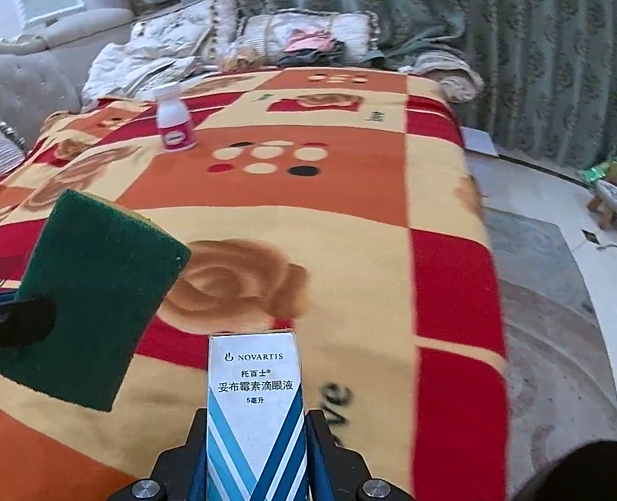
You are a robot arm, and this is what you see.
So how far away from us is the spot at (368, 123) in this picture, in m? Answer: It's roughly 0.540 metres from the lens.
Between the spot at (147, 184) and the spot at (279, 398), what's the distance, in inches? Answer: approx 15.7 inches
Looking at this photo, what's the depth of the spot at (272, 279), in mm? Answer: About 269 millimetres from the camera.
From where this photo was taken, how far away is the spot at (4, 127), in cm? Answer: 88.6 centimetres from the camera.
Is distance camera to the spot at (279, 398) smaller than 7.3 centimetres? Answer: No.
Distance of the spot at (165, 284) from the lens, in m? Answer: 0.145 metres, roughly.
